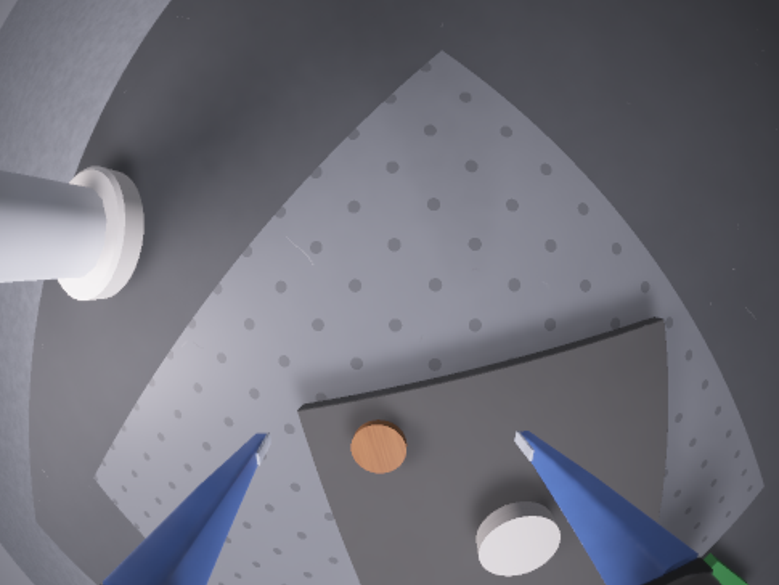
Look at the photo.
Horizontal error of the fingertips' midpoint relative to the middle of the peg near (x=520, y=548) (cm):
10.7
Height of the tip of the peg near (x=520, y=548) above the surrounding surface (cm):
1.4
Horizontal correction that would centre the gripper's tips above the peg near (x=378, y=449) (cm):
2.7
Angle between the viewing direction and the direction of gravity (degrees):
6
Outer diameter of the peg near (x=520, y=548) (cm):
4.6
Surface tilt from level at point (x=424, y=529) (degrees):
0
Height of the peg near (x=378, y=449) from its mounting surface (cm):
0.6
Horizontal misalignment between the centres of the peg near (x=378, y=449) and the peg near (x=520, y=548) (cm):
9.8
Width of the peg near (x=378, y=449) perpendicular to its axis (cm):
2.7
